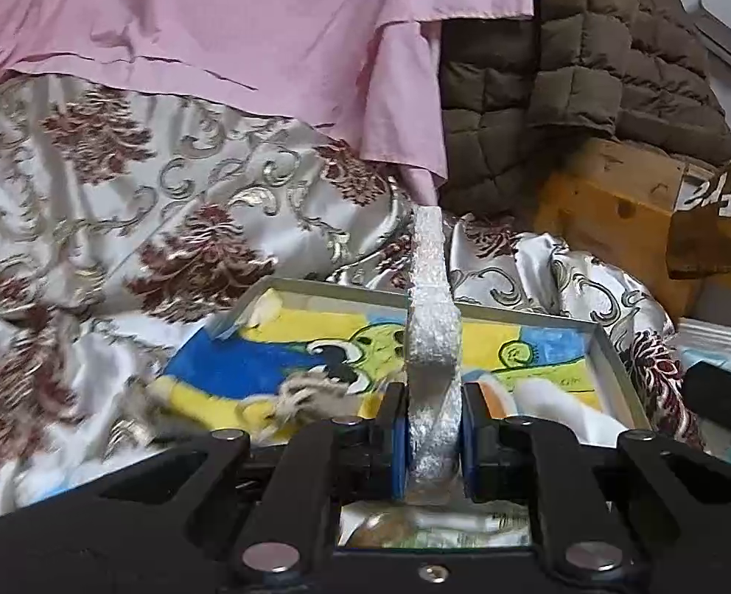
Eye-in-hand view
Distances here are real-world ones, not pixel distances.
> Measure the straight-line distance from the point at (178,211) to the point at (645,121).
68.1 cm
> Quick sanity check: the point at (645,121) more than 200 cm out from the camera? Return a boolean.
false
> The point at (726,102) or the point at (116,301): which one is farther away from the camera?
the point at (726,102)
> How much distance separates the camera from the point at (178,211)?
56.8 cm
